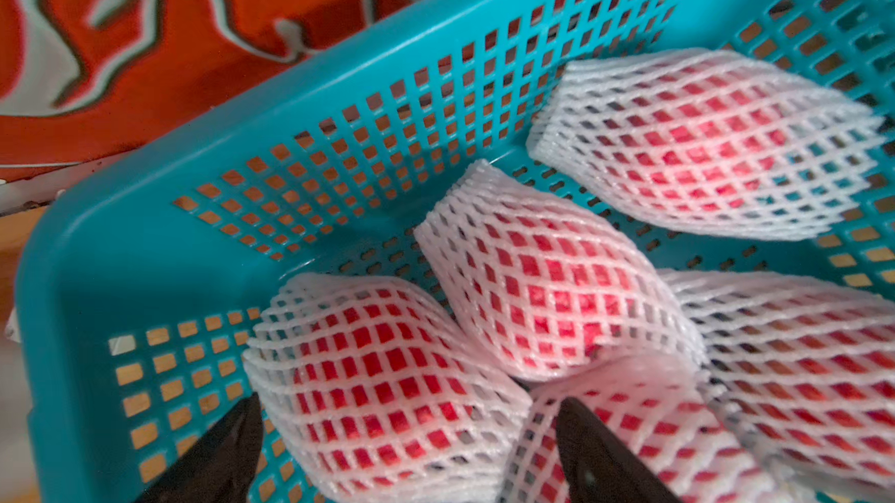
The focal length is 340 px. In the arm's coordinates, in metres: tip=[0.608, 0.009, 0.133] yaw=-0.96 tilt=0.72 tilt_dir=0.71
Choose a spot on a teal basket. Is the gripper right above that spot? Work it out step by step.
Teal basket: at (300, 179)
Where the gripper would land: (419, 386)
Offset right in the image ~ -0.054 m
Offset up in the image ~ 0.080 m
Image right, in the arm's axes = (cos(yaw), sin(yaw)) = (cos(-0.96), sin(-0.96)) = (0.574, -0.819)
Image up, in the arm's axes = (-sin(yaw), cos(yaw)) = (0.819, 0.574)
Move = offset right * image right + offset up * image up = -0.054 * (0.574, -0.819) + 0.080 * (0.819, 0.574) = (0.035, 0.090) m
New position = tip + move = (0.608, 0.009) + (0.035, 0.090) = (0.643, 0.099) m
Distance to move = sqrt(0.035**2 + 0.090**2) = 0.097 m
Lined up (within 0.02 m)? 0.097 >= 0.02, so no
